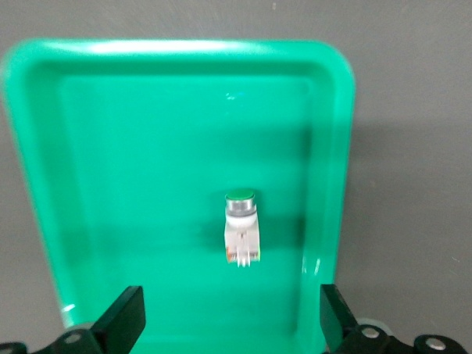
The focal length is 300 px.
what sideways move puts the gripper in line with the green tray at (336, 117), in m? No need to be exact. Leave out the unit. Positive means right.

0.08

How far forward must the end effector still travel before its fingertips draw level with the green tray, in m? No need to be exact. Leave out the unit.

0.08

Which way, up or down in its own camera frame, should the end effector shift to point directly at the green tray?

up

